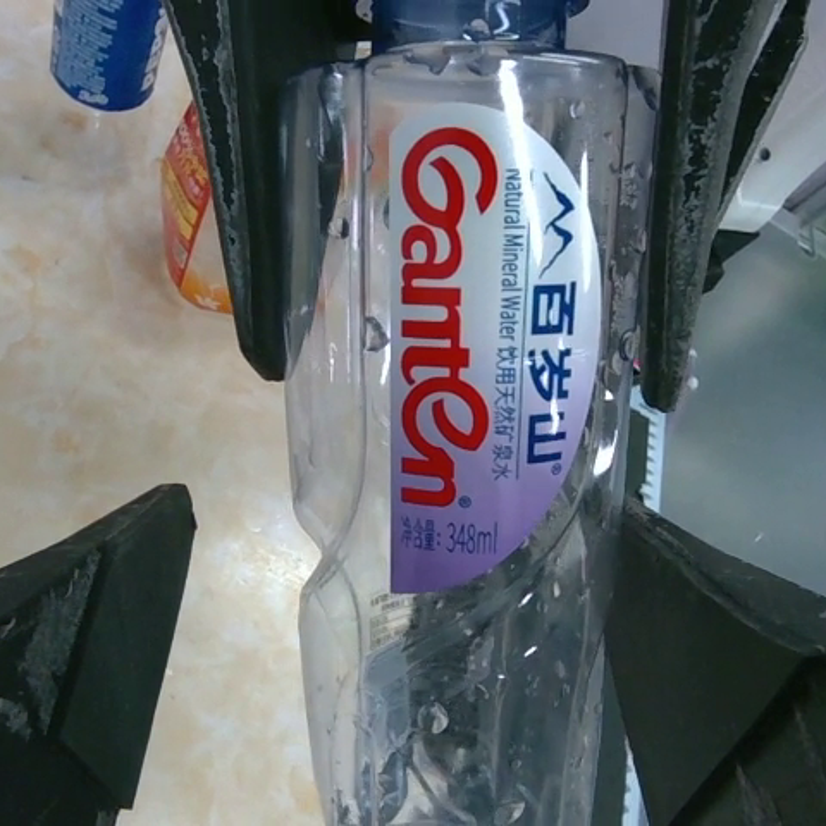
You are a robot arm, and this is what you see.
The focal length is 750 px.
What lateral offset do the fingertips have to make up to be aligned with the slim bottle at (x=465, y=184)? No need to be exact.
Should be 1 cm right.
